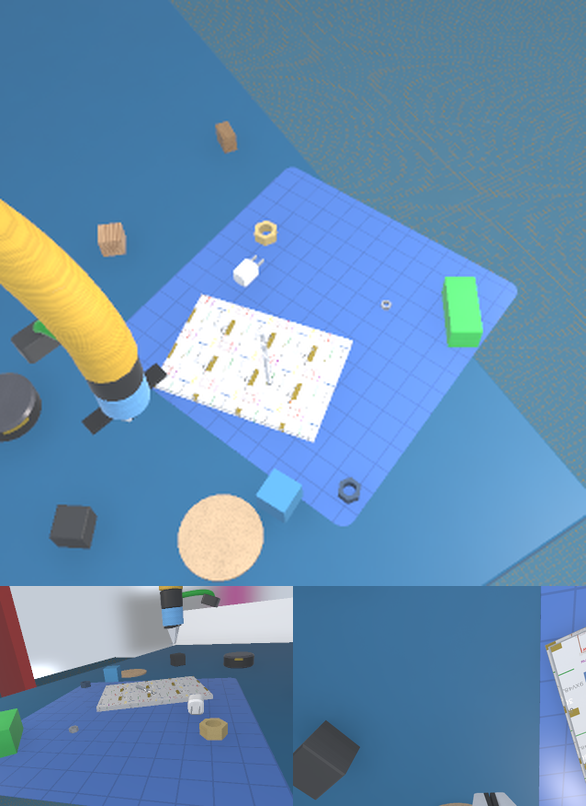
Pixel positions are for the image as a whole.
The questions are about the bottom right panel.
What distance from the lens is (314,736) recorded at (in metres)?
0.17

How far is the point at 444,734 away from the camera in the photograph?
0.664 feet

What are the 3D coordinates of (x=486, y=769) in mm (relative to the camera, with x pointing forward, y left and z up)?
(218, -46, -71)

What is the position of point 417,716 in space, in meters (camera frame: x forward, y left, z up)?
(0.195, 0.019, -0.018)

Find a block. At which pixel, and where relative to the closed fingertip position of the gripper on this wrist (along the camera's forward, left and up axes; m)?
(322, 760), offset (0.051, 0.112, 0.004)

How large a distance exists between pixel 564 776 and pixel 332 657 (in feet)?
0.79

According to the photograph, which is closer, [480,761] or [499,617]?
[499,617]

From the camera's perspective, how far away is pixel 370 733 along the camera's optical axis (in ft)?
0.66

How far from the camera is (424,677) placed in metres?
0.18

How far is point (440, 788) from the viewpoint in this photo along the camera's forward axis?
0.23 m

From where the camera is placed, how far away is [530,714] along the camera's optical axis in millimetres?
196

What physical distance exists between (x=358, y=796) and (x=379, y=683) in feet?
0.42

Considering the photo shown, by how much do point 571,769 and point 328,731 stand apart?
0.751 ft

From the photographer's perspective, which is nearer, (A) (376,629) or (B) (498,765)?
(A) (376,629)

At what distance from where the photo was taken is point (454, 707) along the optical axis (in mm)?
192

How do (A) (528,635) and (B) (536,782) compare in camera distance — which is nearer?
(A) (528,635)

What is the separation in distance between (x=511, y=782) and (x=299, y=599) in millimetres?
241

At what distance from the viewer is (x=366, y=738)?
0.20 m
